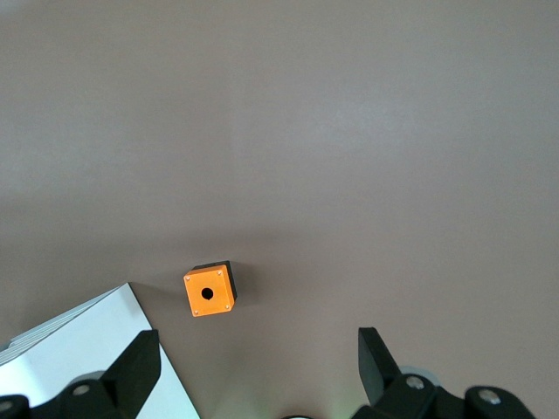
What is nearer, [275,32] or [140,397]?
[140,397]

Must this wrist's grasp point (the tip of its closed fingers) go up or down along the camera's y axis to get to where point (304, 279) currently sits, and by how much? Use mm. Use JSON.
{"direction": "down", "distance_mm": 73}

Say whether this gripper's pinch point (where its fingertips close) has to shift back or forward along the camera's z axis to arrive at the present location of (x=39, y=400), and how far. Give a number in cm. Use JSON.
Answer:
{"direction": "forward", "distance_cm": 23.3}

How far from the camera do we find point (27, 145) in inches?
25.50

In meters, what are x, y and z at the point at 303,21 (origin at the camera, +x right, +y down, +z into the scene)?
(0.038, -0.332, 0.588)

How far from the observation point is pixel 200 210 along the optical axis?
64.4cm

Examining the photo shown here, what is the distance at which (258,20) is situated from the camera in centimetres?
59.2

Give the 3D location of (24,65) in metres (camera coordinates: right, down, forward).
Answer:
(-0.482, -0.272, 0.629)

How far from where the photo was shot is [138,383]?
0.417ft

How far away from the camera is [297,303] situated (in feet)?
2.156

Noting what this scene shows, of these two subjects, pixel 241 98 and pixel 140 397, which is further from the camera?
pixel 241 98

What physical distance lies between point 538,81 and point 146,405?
2.841 feet

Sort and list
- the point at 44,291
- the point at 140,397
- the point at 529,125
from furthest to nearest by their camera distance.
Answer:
the point at 44,291, the point at 529,125, the point at 140,397

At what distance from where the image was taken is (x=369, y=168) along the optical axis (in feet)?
2.015

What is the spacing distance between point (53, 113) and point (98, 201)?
0.607ft

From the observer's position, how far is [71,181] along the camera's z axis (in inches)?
25.68

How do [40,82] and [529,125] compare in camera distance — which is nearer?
[529,125]

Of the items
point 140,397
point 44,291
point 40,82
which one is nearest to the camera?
point 140,397

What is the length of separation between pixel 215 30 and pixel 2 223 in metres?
0.567

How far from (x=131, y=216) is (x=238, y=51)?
1.214ft

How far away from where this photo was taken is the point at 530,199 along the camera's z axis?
0.603 m

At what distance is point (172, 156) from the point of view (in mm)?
634

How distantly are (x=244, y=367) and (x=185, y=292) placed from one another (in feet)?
0.640

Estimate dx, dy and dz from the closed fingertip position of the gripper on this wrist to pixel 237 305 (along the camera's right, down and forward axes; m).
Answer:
(-0.077, 0.128, 0.502)

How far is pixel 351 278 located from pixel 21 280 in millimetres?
668

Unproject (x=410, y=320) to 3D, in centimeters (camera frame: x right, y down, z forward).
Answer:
(24.9, 21.2, 64.7)

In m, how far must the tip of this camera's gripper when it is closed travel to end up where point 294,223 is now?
0.476
